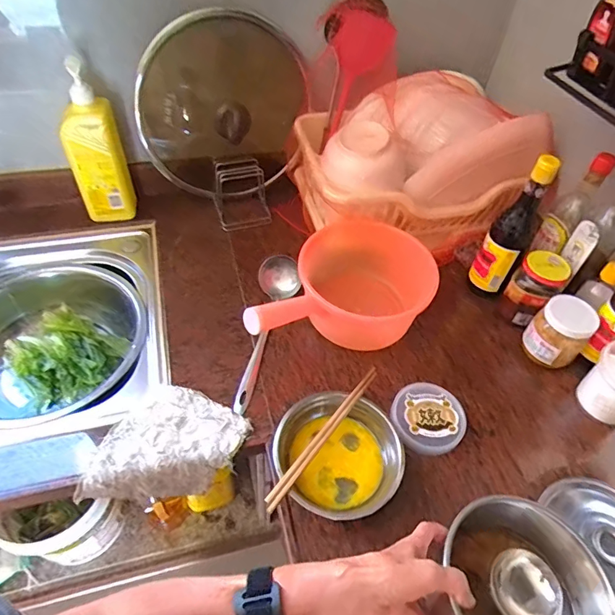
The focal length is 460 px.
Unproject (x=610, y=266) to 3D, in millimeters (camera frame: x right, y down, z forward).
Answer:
(465, -62, 697)

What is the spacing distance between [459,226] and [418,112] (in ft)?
0.730

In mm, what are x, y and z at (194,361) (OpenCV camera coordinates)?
(-172, 82, 693)

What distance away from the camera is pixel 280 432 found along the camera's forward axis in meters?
0.599

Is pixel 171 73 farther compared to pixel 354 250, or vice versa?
pixel 171 73

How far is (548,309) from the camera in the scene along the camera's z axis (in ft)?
2.303

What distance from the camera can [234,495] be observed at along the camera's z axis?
1.258m

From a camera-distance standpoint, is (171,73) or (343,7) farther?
(171,73)

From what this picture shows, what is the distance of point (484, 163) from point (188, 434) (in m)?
0.605

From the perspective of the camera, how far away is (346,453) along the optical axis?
0.612m

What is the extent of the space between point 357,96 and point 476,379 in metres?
0.546

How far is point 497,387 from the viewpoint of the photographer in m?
0.698

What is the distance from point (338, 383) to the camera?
0.701m

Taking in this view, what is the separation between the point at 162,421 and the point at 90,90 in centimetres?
52.8

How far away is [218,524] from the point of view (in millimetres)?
1239

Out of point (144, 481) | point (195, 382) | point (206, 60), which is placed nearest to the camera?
point (144, 481)

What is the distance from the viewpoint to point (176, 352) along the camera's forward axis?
70.1cm

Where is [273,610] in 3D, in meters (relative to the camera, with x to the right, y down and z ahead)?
(-0.026, 0.230, 0.346)

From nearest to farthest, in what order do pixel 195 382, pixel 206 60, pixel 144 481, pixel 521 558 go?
pixel 521 558 < pixel 144 481 < pixel 195 382 < pixel 206 60

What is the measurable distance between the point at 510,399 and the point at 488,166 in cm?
36.7

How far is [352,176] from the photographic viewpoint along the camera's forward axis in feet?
2.423

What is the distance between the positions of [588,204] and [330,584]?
2.184ft

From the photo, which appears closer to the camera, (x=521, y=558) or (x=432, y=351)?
(x=521, y=558)
